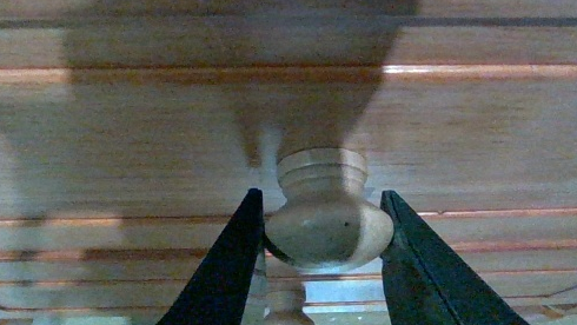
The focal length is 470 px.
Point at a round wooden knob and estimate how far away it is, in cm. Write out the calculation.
Pixel: (326, 229)
Edges: (329, 148), (329, 270)
Size in pixels = 270 − 148 = 122 px
Actual size ≈ 2.2 cm
Distance = focal length × actual size ÷ size in pixels = 470 × 2.2 ÷ 122 = 8.5 cm
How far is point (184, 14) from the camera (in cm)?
5.7
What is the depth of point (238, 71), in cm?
6.6
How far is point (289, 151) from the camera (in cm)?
8.8
